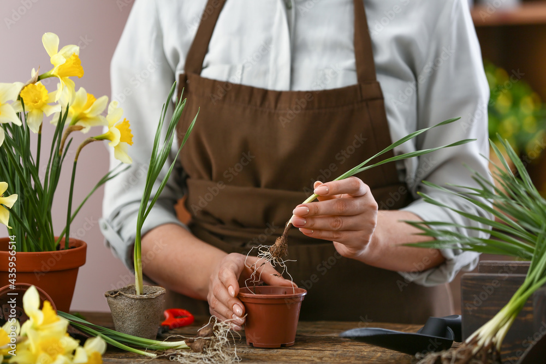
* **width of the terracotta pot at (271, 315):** 7.8 cm
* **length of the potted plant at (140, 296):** 33.0 cm
